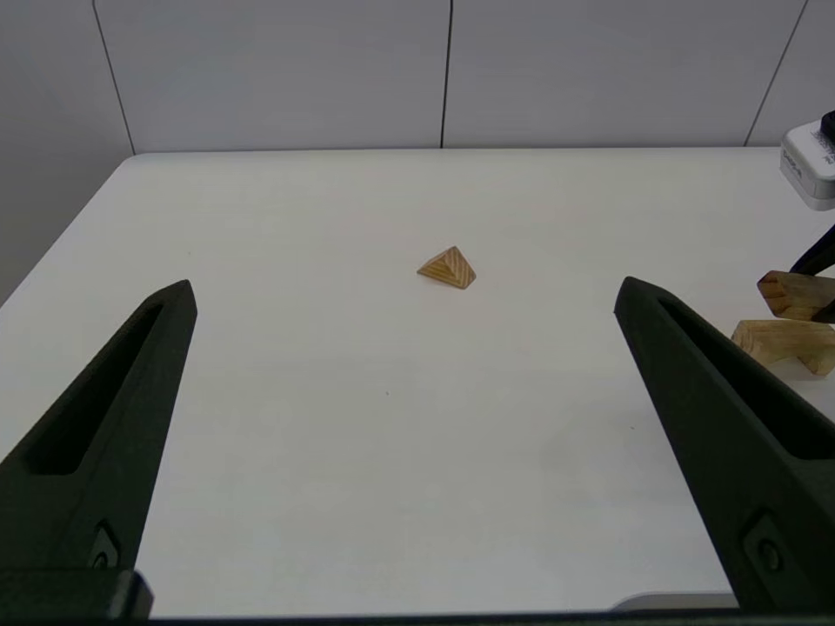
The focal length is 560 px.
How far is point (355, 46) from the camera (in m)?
0.639
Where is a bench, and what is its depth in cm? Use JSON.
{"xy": [330, 434], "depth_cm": 36.1}
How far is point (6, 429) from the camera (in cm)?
36.4
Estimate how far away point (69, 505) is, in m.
0.067
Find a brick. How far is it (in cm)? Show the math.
Location: (798, 296)
Edge pixels: (798, 320), (803, 275)
Size in pixels = √((803 - 798)² + (320 - 275)²) = 45 px
Physical size ≈ 3.0 cm
Distance from the camera = focal length · physical size / size in pixels = 560 · 3.0 / 45 = 37.3 cm
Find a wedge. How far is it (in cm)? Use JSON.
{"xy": [448, 267], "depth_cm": 48.9}
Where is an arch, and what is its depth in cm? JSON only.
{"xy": [791, 342], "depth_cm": 37.8}
